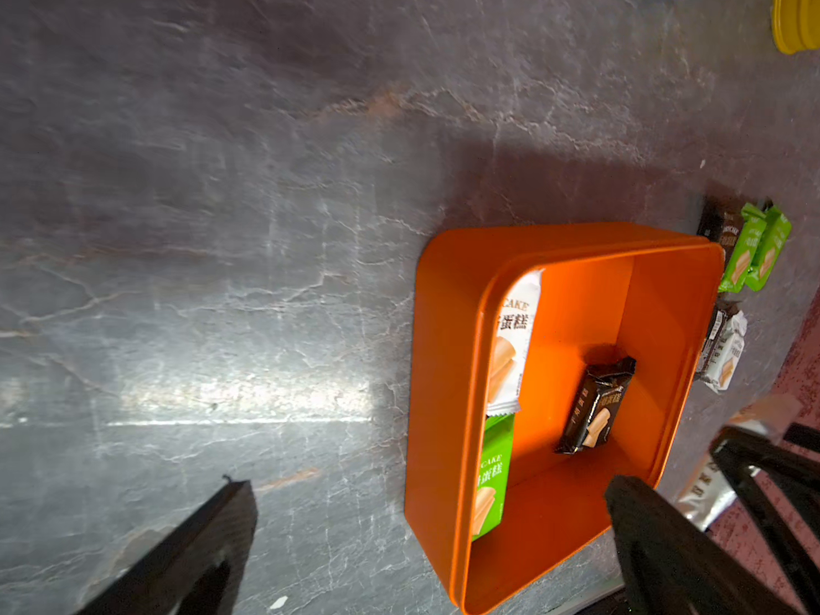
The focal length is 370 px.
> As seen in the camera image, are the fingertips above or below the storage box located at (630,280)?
Below
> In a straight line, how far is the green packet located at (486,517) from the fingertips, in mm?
151
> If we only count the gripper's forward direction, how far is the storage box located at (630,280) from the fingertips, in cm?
19.0
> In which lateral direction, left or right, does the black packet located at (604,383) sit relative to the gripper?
right
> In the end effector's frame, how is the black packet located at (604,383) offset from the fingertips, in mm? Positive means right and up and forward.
125, -94, 150
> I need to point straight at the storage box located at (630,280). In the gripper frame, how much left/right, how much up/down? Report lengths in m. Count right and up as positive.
0.148, -0.035
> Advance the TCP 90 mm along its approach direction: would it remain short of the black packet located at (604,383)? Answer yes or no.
Yes
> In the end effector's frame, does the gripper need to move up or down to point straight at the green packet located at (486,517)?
down
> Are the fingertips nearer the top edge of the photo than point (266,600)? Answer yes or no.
Yes
